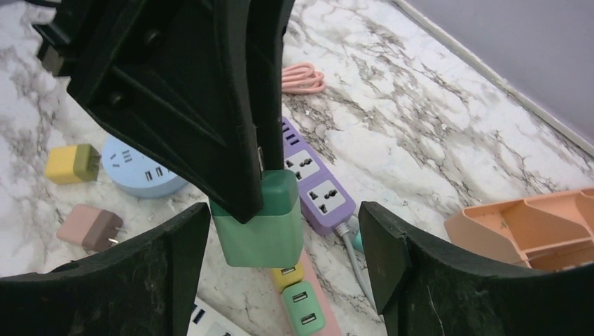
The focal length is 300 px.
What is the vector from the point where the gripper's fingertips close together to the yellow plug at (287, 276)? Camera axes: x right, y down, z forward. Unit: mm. (-3, 73, 110)
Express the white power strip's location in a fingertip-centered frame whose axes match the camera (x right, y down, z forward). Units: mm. (-80, 117, 129)
